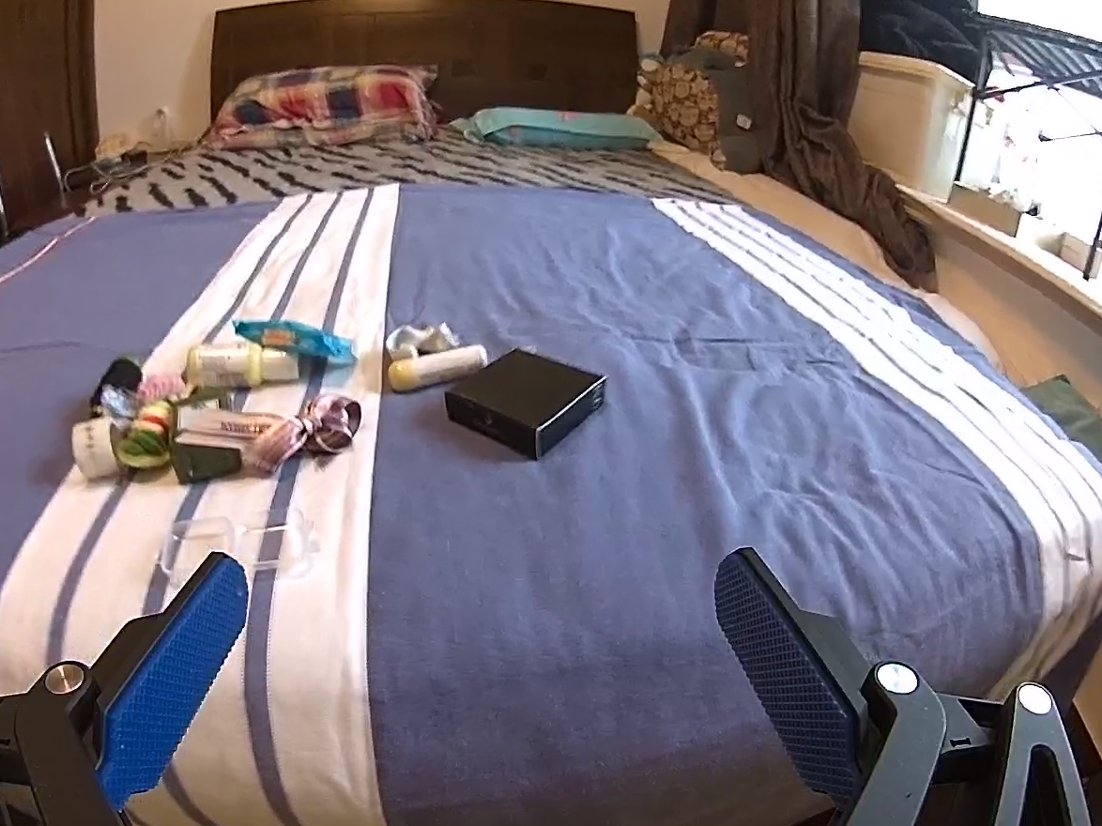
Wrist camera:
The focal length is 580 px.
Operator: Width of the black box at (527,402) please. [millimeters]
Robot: roughly 77 millimeters
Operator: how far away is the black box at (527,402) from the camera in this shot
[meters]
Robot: roughly 0.337 meters
